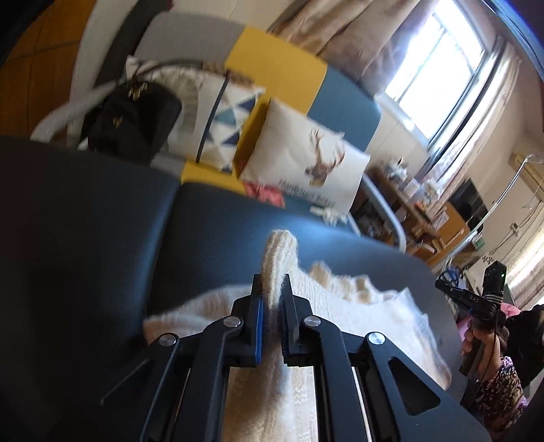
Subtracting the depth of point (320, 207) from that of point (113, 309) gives -72.4cm.
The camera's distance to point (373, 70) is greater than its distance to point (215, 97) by 10.1cm.
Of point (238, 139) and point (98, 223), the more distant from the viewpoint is point (238, 139).
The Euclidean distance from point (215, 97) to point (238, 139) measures 21.3cm.
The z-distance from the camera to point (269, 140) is 68.9cm.
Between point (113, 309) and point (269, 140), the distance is 68.3cm.
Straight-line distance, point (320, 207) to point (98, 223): 80.4cm.
